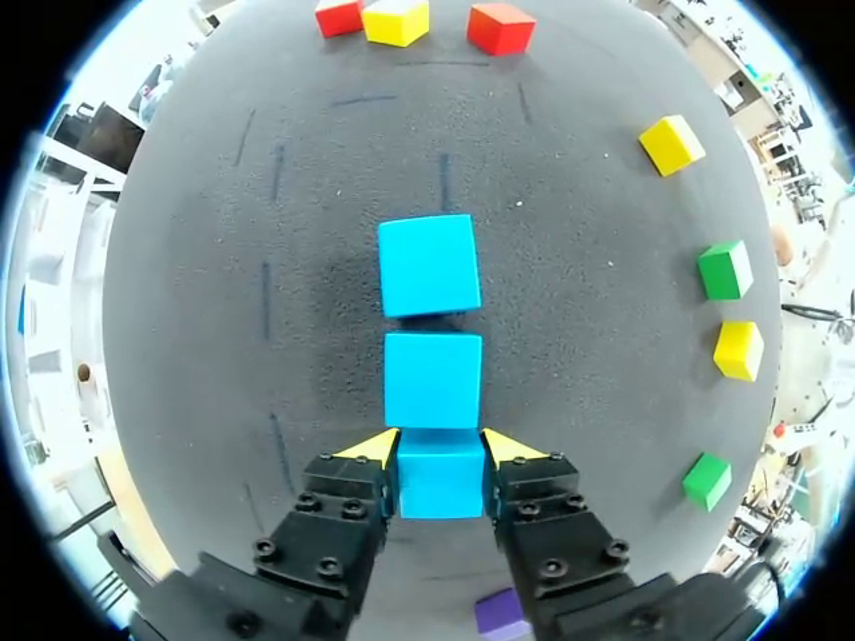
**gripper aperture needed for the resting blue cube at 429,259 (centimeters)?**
Around 2.9 cm across.

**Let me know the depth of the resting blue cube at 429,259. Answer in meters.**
I'd estimate 0.083 m.

